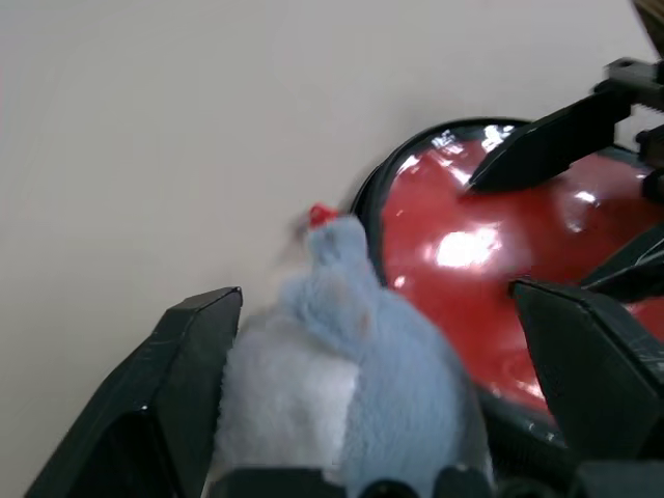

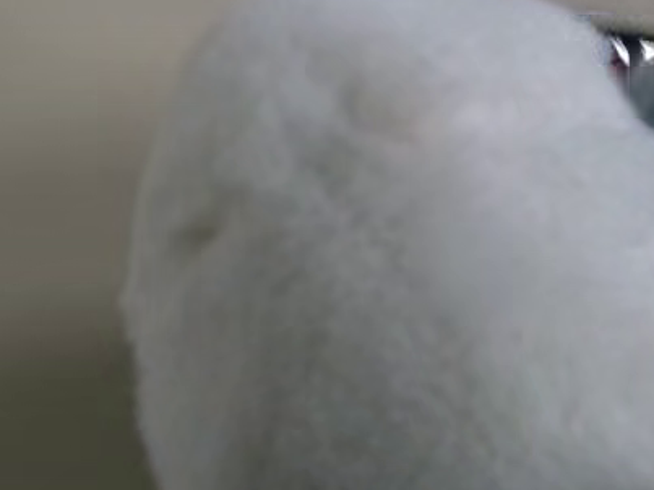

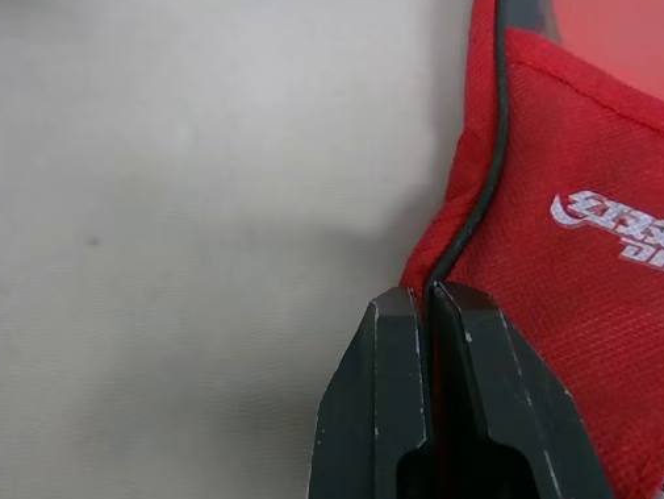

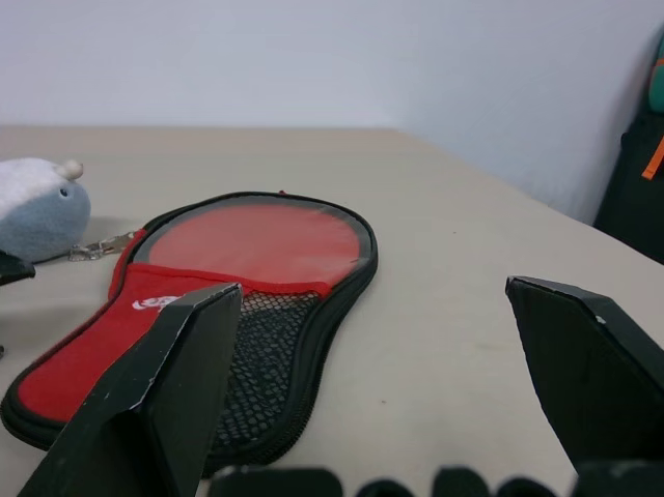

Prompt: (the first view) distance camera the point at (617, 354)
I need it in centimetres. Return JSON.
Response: {"result_cm": 6.6}

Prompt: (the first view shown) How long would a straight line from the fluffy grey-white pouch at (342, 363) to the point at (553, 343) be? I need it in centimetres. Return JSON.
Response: {"result_cm": 4.4}

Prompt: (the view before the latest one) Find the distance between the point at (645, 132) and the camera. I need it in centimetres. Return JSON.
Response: {"result_cm": 11.2}

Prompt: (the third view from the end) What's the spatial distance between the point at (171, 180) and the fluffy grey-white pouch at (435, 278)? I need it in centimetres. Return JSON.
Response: {"result_cm": 5.2}

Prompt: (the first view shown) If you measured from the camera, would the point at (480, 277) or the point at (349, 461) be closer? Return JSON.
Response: {"result": "point at (349, 461)"}

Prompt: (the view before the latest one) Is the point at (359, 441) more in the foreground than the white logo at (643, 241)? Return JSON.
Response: {"result": true}

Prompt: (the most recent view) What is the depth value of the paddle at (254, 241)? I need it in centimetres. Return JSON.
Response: {"result_cm": 29.5}

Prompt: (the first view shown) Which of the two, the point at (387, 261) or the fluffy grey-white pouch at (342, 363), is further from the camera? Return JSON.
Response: {"result": "point at (387, 261)"}

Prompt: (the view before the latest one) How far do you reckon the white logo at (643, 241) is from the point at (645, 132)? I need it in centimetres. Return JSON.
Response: {"result_cm": 2.8}

